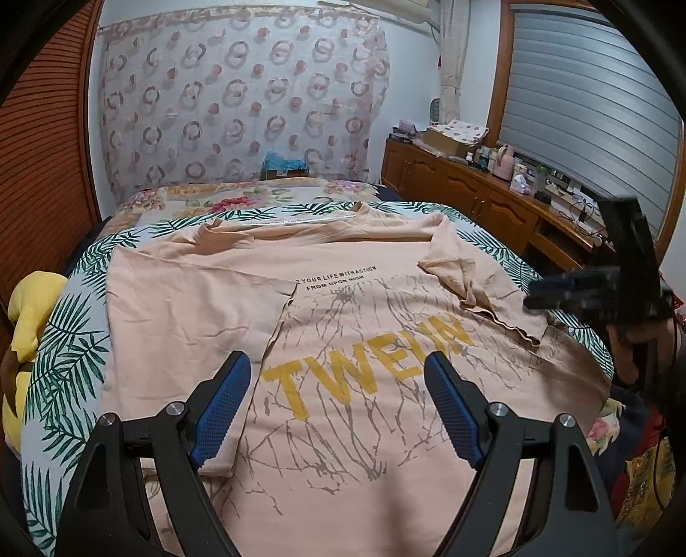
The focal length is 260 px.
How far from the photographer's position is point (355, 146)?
1.854 meters

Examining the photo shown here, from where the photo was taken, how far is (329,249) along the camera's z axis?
28.8 cm

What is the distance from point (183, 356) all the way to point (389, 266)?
212 millimetres

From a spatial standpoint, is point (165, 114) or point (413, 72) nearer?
point (165, 114)

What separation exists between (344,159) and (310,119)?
1.384 feet

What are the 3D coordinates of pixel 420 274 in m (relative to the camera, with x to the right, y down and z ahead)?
(0.088, -0.014, 0.269)

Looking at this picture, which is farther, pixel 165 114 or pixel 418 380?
pixel 165 114

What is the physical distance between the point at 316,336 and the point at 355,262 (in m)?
0.107

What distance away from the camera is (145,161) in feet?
4.422

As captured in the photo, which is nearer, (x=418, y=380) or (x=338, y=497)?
(x=338, y=497)

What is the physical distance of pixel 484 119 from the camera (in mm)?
1378

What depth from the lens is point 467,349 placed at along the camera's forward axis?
19.6 cm

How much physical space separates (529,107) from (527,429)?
1980 millimetres

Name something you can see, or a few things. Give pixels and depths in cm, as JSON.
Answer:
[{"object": "T-shirt", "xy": [343, 342], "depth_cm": 19.2}, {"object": "curtain", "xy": [240, 107], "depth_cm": 141.9}]

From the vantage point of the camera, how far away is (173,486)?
0.040 metres

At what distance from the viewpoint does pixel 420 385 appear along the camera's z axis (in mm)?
168

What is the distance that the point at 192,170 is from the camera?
61.17 inches

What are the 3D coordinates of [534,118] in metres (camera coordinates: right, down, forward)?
(1.270, -1.089, 1.066)
